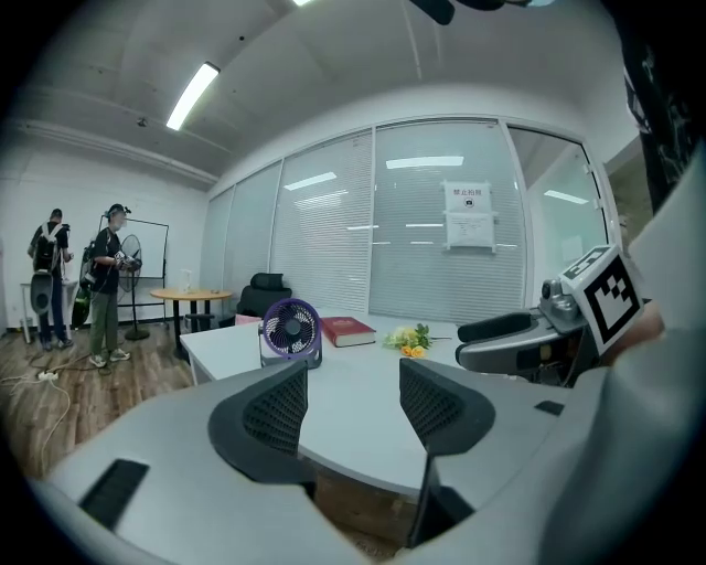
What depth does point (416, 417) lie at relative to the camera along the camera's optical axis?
7.5 centimetres

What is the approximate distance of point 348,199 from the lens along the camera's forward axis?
4.280ft

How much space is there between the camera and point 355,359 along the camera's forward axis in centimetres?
50.8

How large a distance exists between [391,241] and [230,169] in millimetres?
3143

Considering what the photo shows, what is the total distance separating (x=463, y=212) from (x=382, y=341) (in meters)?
1.01

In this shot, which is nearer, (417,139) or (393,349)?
(393,349)

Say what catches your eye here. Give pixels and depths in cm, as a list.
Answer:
- fan [290,330]: 39.5 cm

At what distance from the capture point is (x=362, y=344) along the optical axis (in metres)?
0.63

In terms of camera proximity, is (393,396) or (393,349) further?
(393,349)

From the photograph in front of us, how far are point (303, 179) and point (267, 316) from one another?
162.8cm

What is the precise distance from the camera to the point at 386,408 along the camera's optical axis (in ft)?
0.94

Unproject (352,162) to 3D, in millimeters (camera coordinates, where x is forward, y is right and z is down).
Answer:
(1297, -20, -1067)

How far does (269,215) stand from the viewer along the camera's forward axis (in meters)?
1.68

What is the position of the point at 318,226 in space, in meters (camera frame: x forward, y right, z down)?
(1.414, -0.321, -0.494)

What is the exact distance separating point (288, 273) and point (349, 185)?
970 millimetres

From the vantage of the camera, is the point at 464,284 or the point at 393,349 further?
the point at 464,284

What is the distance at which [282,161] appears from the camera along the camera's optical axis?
64.06 inches

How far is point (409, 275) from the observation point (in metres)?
1.12
